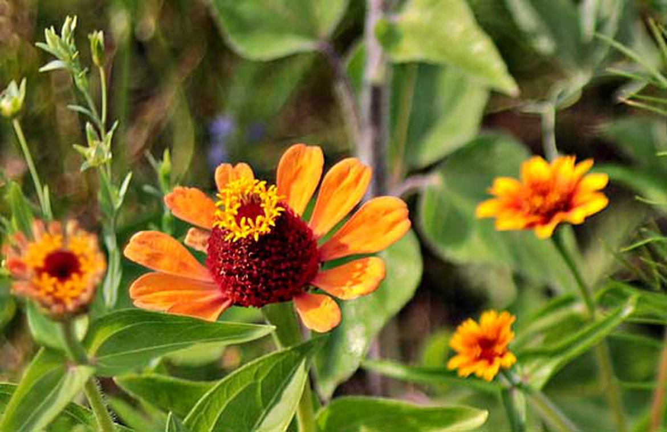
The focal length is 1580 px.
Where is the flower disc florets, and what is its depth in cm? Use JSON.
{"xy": [265, 262], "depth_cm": 32.7}
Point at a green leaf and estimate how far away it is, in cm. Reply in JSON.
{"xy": [155, 337], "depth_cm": 30.4}
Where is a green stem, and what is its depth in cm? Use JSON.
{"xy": [32, 170], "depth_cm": 33.0}
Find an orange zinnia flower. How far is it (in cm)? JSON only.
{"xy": [271, 242], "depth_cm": 33.0}
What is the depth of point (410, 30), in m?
0.432
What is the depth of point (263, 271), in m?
0.327
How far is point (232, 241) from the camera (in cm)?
33.1
